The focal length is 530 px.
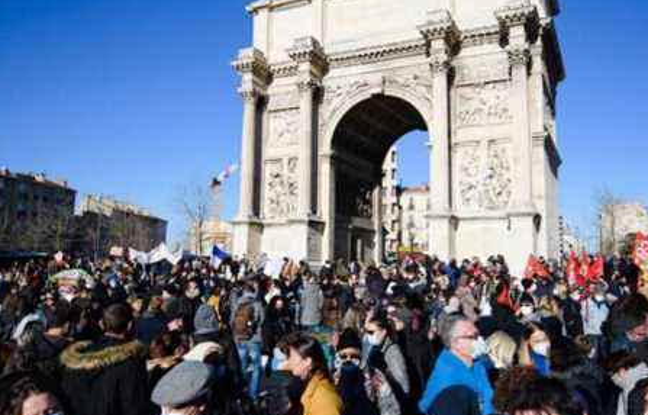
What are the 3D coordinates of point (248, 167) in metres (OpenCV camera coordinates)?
(-3.82, -2.08, 27.50)

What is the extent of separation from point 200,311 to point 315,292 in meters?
5.01

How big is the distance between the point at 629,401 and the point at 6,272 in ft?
93.1

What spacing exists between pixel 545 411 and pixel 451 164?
2207cm

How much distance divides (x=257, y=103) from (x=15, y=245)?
5016cm

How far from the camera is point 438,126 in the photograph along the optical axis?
23.6m

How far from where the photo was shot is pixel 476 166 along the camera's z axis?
23.4 metres

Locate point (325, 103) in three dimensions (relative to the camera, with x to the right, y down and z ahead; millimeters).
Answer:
(140, -5371, 27273)

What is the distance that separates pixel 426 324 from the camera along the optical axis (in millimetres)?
9078

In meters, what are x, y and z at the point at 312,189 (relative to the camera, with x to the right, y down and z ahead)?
(-0.52, -0.92, 26.42)

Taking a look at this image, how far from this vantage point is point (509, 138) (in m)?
22.8

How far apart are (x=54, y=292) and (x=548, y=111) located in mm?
23805

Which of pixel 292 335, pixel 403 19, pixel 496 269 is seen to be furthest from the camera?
pixel 403 19

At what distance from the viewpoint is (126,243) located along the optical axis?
70080 mm

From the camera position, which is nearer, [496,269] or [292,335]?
[292,335]

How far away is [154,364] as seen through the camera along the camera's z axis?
5100 millimetres

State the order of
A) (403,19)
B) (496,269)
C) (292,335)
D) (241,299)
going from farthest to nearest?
(403,19) → (496,269) → (241,299) → (292,335)

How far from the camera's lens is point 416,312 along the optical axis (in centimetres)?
788

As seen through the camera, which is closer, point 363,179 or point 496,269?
point 496,269

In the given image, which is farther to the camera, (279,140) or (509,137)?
(279,140)

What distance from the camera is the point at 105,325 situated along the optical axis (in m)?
4.43

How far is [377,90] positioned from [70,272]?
18854 mm

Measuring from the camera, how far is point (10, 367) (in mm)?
4276
